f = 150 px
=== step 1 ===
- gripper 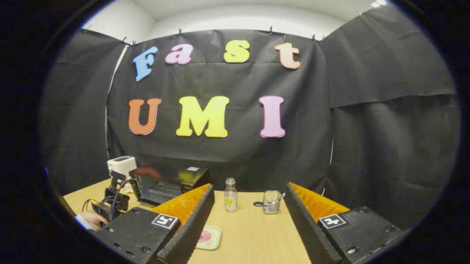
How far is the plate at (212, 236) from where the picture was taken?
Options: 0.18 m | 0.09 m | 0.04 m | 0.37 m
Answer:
0.37 m
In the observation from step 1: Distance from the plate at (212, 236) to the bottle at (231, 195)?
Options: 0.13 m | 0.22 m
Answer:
0.22 m
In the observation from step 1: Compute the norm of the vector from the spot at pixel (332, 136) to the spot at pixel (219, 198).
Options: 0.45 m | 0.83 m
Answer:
0.83 m
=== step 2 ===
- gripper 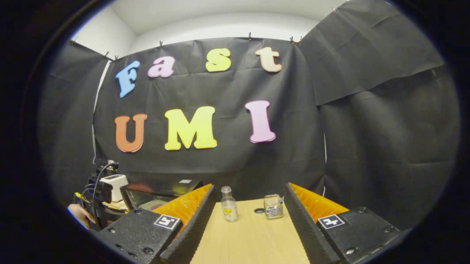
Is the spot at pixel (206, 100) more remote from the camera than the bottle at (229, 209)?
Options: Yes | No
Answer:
Yes
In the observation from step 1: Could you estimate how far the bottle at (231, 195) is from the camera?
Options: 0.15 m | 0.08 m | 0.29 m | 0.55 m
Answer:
0.55 m
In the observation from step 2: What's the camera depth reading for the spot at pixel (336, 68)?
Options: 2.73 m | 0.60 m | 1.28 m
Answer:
0.60 m
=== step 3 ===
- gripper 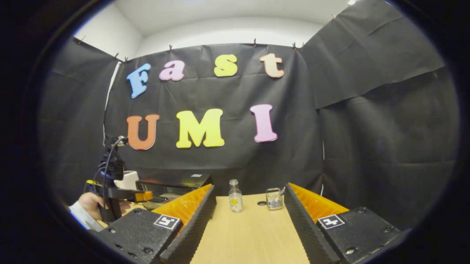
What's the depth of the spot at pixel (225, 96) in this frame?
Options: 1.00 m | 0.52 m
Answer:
1.00 m
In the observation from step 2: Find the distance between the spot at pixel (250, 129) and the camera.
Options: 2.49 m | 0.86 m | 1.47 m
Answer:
0.86 m
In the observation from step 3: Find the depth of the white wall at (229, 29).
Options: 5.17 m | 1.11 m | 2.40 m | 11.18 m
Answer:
1.11 m
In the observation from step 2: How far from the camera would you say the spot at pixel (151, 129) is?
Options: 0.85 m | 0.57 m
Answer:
0.85 m
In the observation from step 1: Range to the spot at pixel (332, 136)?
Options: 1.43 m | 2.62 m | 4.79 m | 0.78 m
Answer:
0.78 m
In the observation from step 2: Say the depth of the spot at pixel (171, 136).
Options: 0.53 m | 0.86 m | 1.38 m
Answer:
0.86 m
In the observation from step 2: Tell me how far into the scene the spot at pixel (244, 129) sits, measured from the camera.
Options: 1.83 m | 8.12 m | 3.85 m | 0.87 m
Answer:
0.87 m
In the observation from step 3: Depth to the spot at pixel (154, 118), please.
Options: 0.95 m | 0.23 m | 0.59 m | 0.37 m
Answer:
0.95 m
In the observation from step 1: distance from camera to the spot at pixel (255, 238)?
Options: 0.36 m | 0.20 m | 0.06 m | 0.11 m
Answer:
0.36 m
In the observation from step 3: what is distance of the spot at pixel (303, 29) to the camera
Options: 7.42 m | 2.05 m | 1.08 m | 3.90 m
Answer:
1.08 m
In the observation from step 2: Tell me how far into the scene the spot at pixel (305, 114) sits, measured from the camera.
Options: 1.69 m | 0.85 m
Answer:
0.85 m
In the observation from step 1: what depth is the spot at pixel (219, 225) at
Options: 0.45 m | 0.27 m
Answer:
0.45 m
